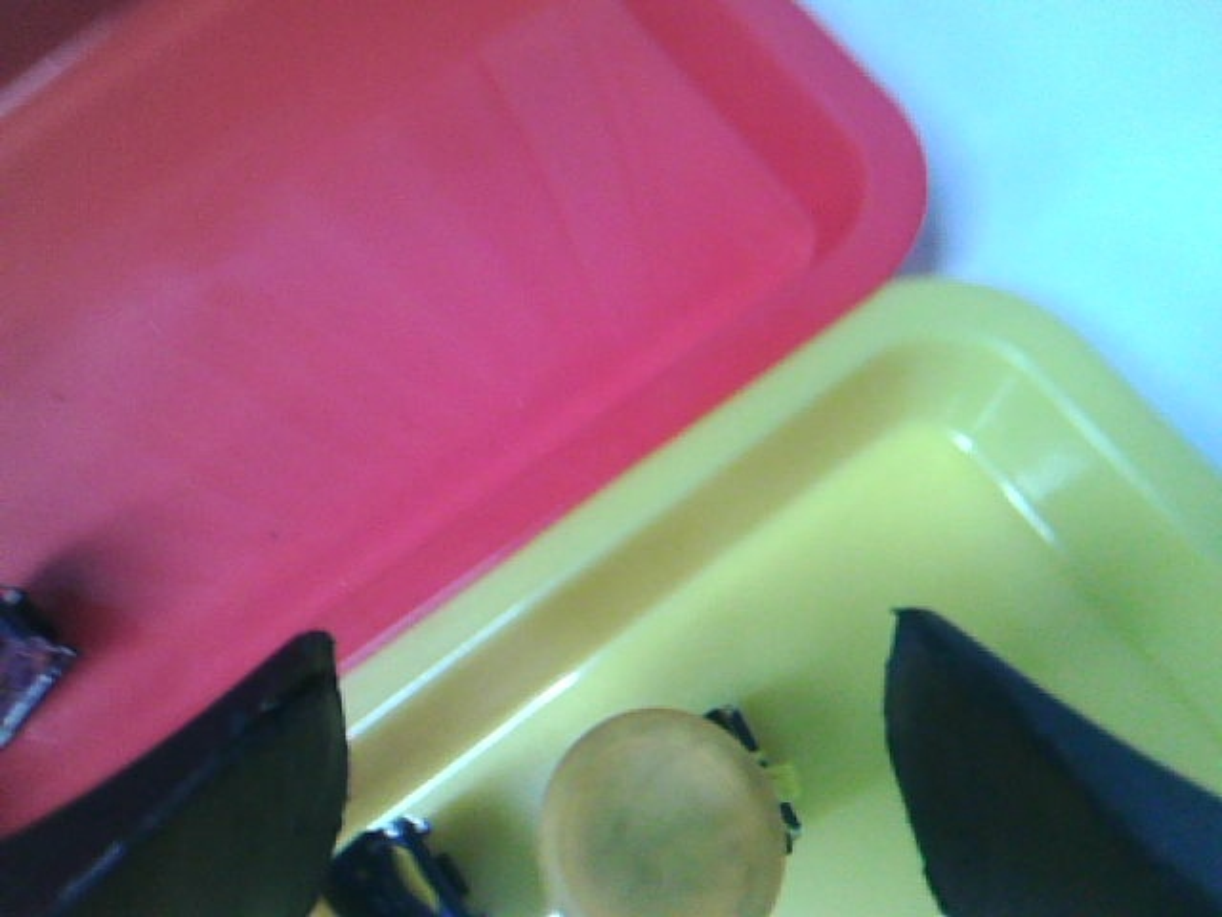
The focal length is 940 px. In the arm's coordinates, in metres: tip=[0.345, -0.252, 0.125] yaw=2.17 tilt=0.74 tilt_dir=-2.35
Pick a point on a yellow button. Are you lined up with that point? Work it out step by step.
Yellow button: at (659, 812)
Spot straight below the gripper: (671, 719)
Gap right in the image ≈ -0.003 m
Gap up in the image ≈ -0.014 m
Image right, in the arm's axes = (cos(yaw), sin(yaw)) = (cos(2.17), sin(2.17)) = (-0.564, 0.826)
Image up, in the arm's axes = (-sin(yaw), cos(yaw)) = (-0.826, -0.564)
Move = gap right × image right + gap up × image up = -0.003 × (-0.564, 0.826) + (-0.014) × (-0.826, -0.564) = (0.013, 0.005) m
Target = tip + move = (0.345, -0.252) + (0.013, 0.005) = (0.358, -0.247) m
Length of the move = √(0.013² + 0.005²) = 0.014 m
Lined up (within 0.02 m)? 0.014 < 0.02, so yes
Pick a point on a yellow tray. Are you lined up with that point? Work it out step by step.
Yellow tray: at (993, 480)
Spot straight below the gripper: (671, 719)
Gap right in the image ≈ 0.069 m
Gap up in the image ≈ 0.056 m
Image right, in the arm's axes = (cos(yaw), sin(yaw)) = (cos(2.17), sin(2.17)) = (-0.564, 0.826)
Image up, in the arm's axes = (-sin(yaw), cos(yaw)) = (-0.826, -0.564)
Move = gap right × image right + gap up × image up = 0.069 × (-0.564, 0.826) + 0.056 × (-0.826, -0.564) = (-0.085, 0.025) m
Target = tip + move = (0.345, -0.252) + (-0.085, 0.025) = (0.260, -0.227) m
Length of the move = √((-0.085)² + 0.025²) = 0.089 m
Lined up (within 0.02 m)? 0.089 ≥ 0.02, so no
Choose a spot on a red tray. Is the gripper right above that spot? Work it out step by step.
Red tray: at (384, 287)
Spot straight below the gripper: (671, 719)
Gap right in the image ≈ -0.087 m
Gap up in the image ≈ 0.127 m
Image right, in the arm's axes = (cos(yaw), sin(yaw)) = (cos(2.17), sin(2.17)) = (-0.564, 0.826)
Image up, in the arm's axes = (-sin(yaw), cos(yaw)) = (-0.826, -0.564)
Move = gap right × image right + gap up × image up = -0.087 × (-0.564, 0.826) + 0.127 × (-0.826, -0.564) = (-0.056, -0.143) m
Target = tip + move = (0.345, -0.252) + (-0.056, -0.143) = (0.289, -0.395) m
Length of the move = √((-0.056)² + (-0.143)²) = 0.154 m
Lined up (within 0.02 m)? 0.154 ≥ 0.02, so no
